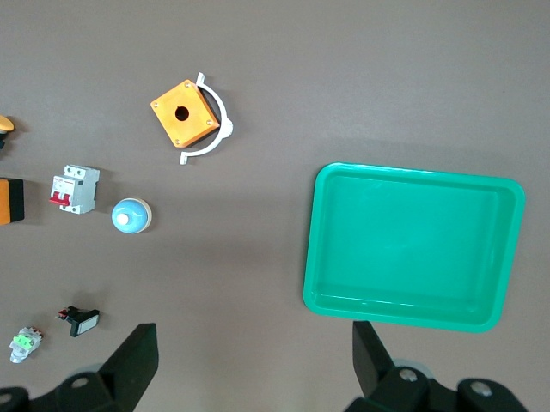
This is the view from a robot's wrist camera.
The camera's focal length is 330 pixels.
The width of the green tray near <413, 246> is 33.0 centimeters.
